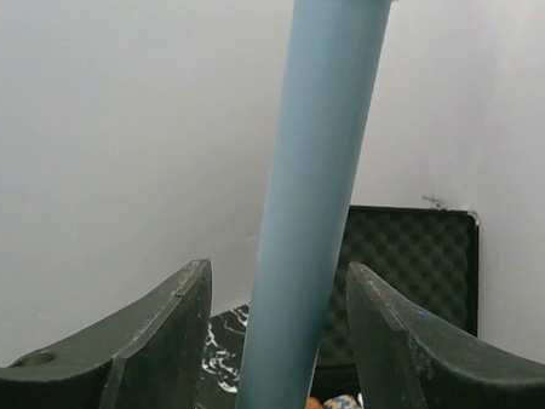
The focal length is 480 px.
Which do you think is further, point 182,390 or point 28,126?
point 28,126

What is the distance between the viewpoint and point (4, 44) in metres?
0.436

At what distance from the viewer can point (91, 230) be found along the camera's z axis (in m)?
0.547

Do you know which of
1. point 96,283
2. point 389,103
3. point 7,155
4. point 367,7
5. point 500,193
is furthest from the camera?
point 389,103

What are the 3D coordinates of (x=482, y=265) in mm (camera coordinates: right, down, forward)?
(290, 85, 644)

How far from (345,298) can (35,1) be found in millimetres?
455

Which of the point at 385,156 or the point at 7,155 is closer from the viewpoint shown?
the point at 7,155

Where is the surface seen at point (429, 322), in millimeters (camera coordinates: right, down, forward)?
(32, 24, 94)

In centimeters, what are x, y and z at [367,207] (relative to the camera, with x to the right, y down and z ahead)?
(11.9, 0.4, 59.1)

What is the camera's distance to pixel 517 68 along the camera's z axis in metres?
0.584

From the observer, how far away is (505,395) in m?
0.046

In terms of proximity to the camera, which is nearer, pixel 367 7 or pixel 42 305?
pixel 367 7

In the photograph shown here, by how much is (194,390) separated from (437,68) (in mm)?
639

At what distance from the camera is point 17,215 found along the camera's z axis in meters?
0.483

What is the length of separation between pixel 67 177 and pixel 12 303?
0.474 ft

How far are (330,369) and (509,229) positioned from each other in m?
0.298

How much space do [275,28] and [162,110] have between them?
201 mm

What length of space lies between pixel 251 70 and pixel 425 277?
0.361 m

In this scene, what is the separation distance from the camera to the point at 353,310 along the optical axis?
13.9 cm

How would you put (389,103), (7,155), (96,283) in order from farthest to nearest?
1. (389,103)
2. (96,283)
3. (7,155)

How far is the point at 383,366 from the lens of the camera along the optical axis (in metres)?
0.099

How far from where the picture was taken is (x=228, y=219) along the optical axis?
27.40 inches

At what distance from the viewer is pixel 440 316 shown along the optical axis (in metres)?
0.625
